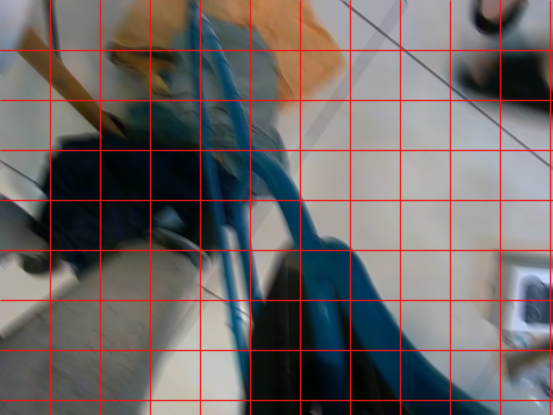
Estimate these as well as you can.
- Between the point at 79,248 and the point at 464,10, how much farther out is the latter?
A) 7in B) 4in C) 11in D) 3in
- B
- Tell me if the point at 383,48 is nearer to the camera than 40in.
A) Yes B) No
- A
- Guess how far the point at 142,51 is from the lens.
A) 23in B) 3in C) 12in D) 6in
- A
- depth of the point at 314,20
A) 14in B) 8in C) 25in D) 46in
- C
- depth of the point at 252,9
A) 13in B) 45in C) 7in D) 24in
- D
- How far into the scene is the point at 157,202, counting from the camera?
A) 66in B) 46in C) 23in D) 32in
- C
